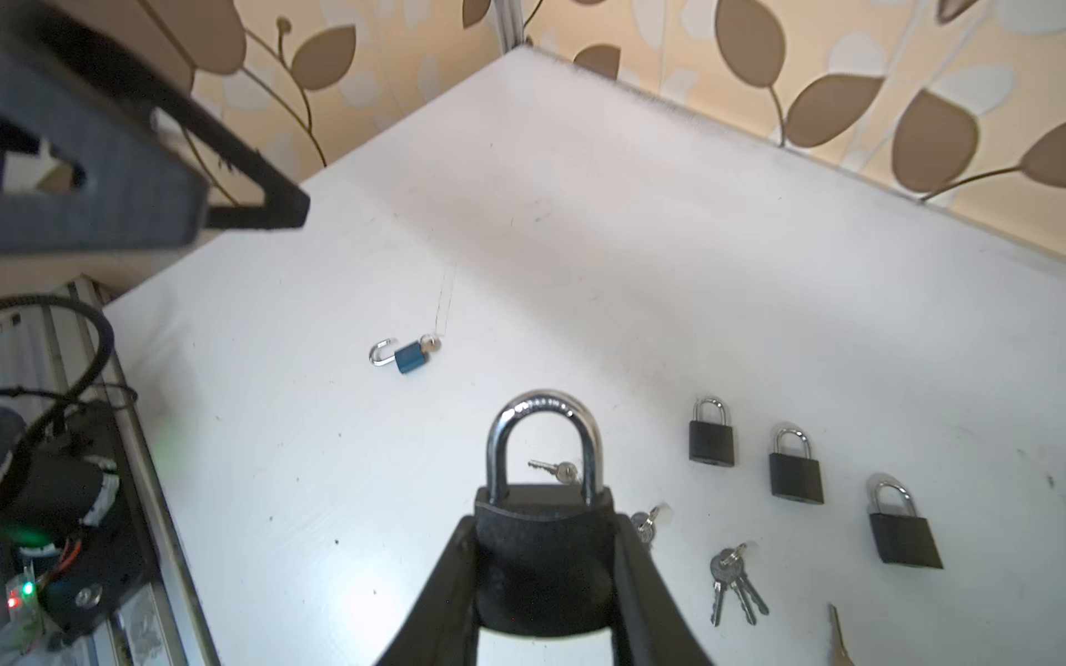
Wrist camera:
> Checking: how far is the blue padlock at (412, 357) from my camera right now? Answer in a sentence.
From the viewpoint of this photo, the blue padlock at (412, 357) is 35.7 cm away.
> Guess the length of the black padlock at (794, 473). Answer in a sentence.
Measured end to end, the black padlock at (794, 473) is approximately 5.3 cm.
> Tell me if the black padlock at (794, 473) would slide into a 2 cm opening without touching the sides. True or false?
false
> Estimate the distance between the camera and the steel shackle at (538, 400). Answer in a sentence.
Along the camera's viewing axis, the steel shackle at (538, 400) is 8.7 cm out.
